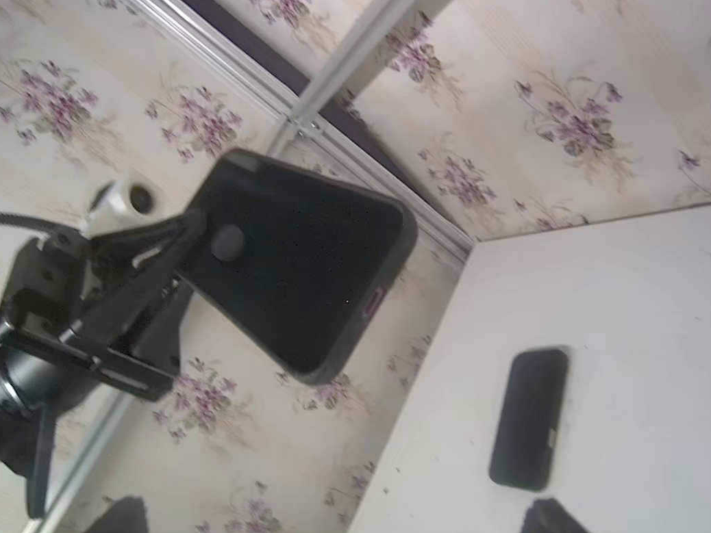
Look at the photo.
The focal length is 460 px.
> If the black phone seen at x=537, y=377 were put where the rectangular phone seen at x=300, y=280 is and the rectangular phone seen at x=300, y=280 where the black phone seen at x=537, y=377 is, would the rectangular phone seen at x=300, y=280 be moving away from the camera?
yes
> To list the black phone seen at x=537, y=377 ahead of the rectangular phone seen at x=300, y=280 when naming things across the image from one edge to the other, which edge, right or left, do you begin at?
right
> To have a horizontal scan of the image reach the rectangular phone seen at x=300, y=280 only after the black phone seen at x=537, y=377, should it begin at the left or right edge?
right
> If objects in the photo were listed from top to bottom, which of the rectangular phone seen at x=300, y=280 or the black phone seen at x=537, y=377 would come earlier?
the rectangular phone
